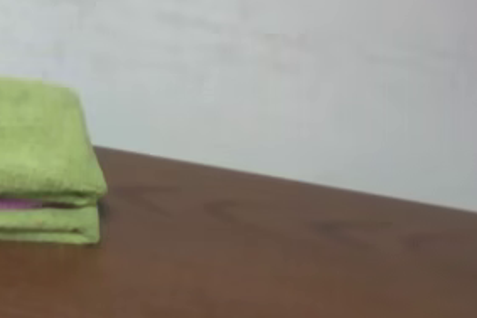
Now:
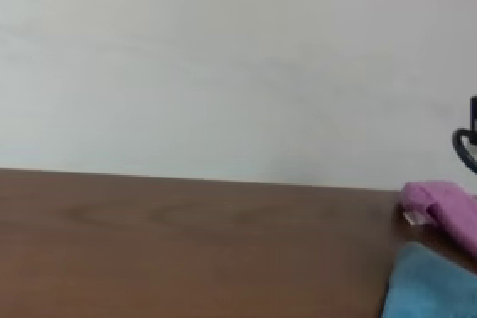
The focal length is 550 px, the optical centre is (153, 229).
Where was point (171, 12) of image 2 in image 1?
[462, 24]
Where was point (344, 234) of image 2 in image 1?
out of view
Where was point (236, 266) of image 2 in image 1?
out of view
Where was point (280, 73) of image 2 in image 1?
out of view
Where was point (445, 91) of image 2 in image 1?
out of view
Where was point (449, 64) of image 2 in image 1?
out of view
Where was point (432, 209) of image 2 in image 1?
out of view
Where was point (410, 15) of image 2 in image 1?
out of view
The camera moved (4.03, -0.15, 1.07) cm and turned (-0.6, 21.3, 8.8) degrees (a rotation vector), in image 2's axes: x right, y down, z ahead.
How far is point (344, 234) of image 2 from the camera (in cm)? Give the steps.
Match in image 1: out of view, so can't triangulate
Depth ≈ 65.3 cm
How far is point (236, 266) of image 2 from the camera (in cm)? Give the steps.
Match in image 1: out of view, so can't triangulate
Depth ≈ 53.2 cm
